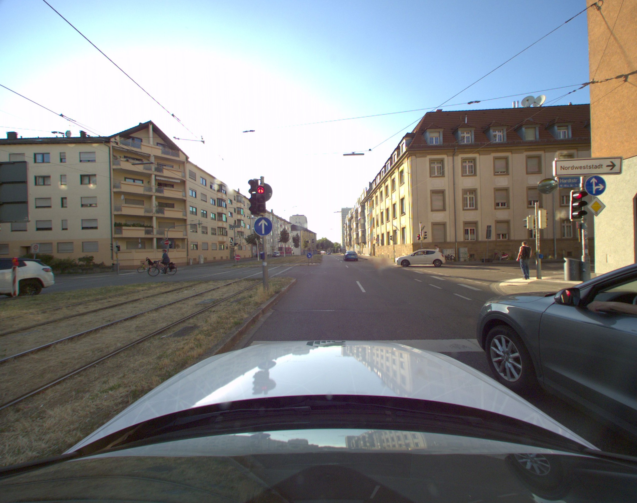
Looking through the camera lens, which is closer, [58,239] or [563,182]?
[563,182]

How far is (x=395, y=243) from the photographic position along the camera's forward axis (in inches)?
1244

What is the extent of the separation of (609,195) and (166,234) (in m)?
39.0

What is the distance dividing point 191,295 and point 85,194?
111ft

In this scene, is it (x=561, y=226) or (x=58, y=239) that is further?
(x=58, y=239)

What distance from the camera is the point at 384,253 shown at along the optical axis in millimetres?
36313

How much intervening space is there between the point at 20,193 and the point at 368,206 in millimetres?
46664

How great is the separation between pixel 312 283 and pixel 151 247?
30764 mm

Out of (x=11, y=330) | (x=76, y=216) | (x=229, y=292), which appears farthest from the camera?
(x=76, y=216)

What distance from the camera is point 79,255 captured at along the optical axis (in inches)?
1164

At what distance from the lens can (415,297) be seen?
7549 millimetres

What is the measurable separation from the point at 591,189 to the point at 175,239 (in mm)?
40406

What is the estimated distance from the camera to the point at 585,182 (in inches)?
275

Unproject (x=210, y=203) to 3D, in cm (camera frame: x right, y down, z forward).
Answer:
(-2155, -883, 4565)

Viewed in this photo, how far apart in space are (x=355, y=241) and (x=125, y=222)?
156ft

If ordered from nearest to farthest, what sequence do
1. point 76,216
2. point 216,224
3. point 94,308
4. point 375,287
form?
point 94,308 → point 375,287 → point 76,216 → point 216,224

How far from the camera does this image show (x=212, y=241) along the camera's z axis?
43.6 meters

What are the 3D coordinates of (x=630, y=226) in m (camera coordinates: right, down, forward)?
(9.66, -0.74, 7.49)

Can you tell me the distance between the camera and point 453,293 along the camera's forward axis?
814 cm

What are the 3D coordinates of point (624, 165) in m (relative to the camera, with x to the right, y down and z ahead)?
(9.59, -2.64, 7.57)

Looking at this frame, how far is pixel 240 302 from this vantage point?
6744 millimetres

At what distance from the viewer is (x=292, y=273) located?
15825mm

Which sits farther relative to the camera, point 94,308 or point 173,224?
point 173,224
